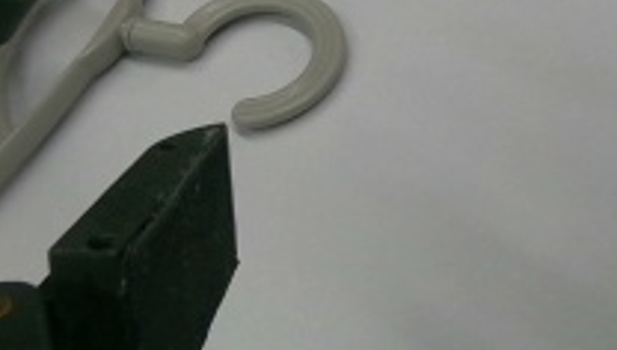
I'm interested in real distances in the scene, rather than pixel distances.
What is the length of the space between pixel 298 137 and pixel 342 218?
34mm

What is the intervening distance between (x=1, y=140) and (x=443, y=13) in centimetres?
15.8

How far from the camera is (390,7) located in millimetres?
235

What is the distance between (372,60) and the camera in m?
0.22

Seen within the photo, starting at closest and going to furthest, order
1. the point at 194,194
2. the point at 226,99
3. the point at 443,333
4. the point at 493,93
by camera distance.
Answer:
the point at 194,194 → the point at 443,333 → the point at 493,93 → the point at 226,99

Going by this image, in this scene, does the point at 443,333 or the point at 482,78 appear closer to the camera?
the point at 443,333

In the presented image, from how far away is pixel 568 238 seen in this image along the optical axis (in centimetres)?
17.3

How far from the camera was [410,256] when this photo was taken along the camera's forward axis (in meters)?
0.18

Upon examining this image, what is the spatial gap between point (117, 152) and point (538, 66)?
14.3 cm

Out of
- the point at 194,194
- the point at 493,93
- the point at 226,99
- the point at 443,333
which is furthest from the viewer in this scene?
the point at 226,99

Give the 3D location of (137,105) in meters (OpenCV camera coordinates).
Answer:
(-0.058, -0.025, 0.232)

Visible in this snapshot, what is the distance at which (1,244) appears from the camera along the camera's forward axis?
8.31 inches

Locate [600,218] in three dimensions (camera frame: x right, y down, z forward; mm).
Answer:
(82, 12, 174)

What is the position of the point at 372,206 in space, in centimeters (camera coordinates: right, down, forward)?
(1.9, 0.9, 19.1)

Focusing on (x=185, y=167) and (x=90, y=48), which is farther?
(x=90, y=48)

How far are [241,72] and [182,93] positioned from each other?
2.2cm

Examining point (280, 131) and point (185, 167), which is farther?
point (280, 131)

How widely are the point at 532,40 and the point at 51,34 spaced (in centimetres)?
18.3

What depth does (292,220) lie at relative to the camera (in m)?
0.20

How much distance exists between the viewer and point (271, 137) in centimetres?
21.3

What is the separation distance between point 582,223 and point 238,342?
0.10 meters

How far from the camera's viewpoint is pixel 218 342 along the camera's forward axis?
179 millimetres

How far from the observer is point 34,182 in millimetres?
222
